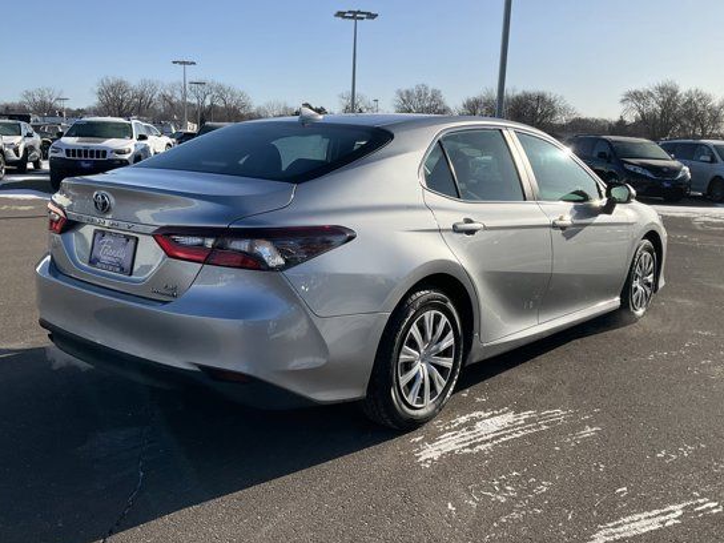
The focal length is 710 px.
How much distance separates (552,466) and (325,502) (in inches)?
44.6

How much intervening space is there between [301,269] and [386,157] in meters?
0.92

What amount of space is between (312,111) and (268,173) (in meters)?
1.11

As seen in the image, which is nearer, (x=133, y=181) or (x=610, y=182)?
(x=133, y=181)

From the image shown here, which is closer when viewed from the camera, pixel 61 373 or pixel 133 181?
pixel 133 181

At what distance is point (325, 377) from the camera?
317 cm

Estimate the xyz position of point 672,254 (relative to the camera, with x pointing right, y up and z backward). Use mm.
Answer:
(4426, 237, -10070)

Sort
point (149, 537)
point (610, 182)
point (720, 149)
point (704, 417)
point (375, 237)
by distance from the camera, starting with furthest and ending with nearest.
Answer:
point (720, 149)
point (610, 182)
point (704, 417)
point (375, 237)
point (149, 537)

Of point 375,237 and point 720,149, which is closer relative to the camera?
point 375,237

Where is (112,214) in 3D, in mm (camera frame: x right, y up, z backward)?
(-1150, 261, -3299)

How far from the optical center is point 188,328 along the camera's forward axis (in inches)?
117

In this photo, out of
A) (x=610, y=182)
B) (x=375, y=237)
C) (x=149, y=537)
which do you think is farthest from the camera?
(x=610, y=182)

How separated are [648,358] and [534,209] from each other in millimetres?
1571

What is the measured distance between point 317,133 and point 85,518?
2.28 m

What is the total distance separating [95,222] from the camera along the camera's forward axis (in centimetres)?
341

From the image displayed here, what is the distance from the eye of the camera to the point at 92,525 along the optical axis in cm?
278

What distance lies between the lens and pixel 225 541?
8.88 feet

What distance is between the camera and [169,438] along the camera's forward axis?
11.6 feet

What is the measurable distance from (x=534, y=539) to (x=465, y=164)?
2110 millimetres

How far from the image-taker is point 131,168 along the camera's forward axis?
12.8ft

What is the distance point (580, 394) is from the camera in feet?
14.2

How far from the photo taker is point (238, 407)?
12.9ft

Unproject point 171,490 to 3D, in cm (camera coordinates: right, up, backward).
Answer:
(-82, -94, -306)
